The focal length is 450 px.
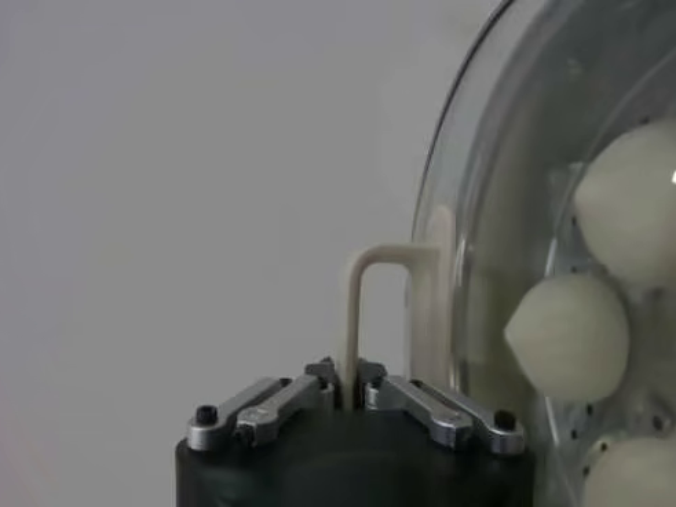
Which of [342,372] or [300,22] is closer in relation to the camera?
[342,372]

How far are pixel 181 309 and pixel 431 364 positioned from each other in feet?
1.19

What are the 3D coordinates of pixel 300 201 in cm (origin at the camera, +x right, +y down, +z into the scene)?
(-4.4, -6.0, 53.1)

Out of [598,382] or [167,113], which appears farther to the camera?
[167,113]

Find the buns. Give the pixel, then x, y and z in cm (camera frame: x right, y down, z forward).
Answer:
(672,200), at (14.8, -2.3, 20.3)

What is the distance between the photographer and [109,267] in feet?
1.64

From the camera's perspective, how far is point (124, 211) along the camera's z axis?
50.0cm

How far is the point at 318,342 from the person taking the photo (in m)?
0.52

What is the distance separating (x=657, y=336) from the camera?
9.62 inches

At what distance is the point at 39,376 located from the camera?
0.49m

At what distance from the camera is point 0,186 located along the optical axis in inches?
18.96

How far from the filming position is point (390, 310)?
531 millimetres

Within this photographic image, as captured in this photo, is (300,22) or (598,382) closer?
(598,382)

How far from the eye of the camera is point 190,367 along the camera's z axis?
20.27 inches

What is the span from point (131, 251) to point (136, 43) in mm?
234

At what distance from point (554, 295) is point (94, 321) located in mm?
470

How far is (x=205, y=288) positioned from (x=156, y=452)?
194 millimetres

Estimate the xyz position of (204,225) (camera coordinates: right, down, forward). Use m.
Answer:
(-0.155, -0.033, 0.521)
